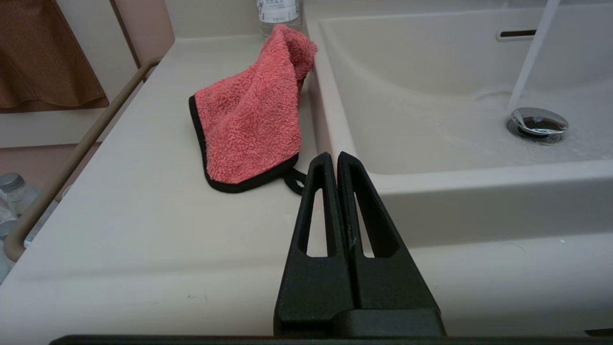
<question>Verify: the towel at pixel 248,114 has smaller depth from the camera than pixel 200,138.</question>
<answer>yes</answer>
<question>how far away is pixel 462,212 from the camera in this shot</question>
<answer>around 186 mm</answer>
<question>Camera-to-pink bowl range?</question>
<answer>not in view</answer>
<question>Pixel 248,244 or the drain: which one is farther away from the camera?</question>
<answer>the drain</answer>
